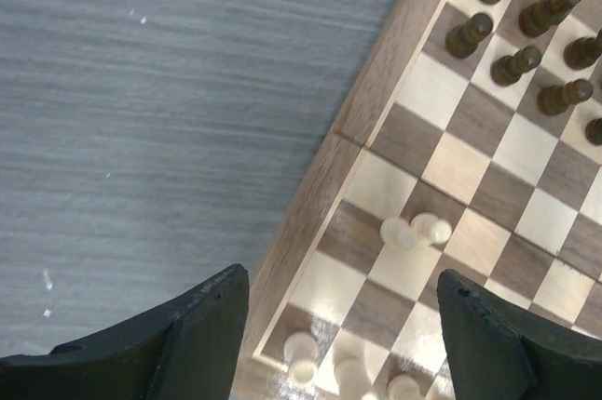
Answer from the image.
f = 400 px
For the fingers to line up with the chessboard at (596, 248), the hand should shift 0.146 meters to the right.
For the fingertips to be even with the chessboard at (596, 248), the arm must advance 0.056 meters.
